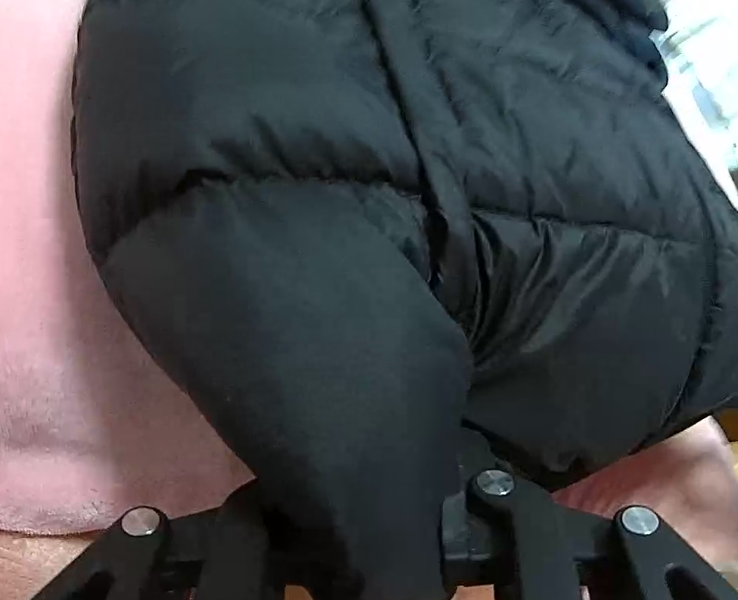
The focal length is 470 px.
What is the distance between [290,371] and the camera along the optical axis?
0.243 ft

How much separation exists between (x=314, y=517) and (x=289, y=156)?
70 mm

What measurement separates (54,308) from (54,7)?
110 mm

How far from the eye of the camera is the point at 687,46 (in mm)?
984

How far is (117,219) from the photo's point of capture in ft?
0.296

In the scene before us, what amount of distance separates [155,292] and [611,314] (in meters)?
0.128

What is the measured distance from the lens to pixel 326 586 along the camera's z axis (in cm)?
7.6

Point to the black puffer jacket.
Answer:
(383, 120)

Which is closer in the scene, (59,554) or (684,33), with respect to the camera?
(59,554)

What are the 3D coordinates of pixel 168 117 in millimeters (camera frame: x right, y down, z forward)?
(-44, -39, 90)

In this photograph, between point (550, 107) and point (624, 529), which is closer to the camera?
point (624, 529)

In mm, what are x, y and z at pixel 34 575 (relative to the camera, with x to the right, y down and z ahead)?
(-94, 79, 90)

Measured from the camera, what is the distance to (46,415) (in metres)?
0.098

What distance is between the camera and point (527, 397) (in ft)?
0.426

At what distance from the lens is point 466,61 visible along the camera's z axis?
149mm

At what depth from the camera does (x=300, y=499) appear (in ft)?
0.234

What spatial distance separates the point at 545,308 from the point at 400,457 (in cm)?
7.1

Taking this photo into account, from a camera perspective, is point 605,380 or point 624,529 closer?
point 624,529
